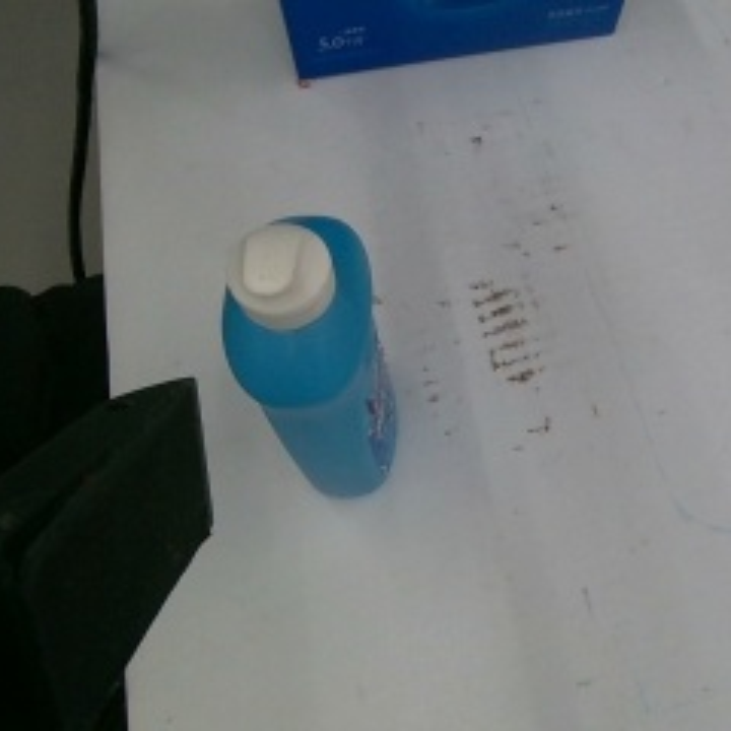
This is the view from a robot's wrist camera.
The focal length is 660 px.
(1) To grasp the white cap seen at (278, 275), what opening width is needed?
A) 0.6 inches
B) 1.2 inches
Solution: B
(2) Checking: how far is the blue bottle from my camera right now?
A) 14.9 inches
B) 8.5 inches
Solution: B
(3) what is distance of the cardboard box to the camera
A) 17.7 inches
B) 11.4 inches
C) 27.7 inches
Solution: A
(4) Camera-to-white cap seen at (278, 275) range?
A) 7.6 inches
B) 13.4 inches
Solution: A
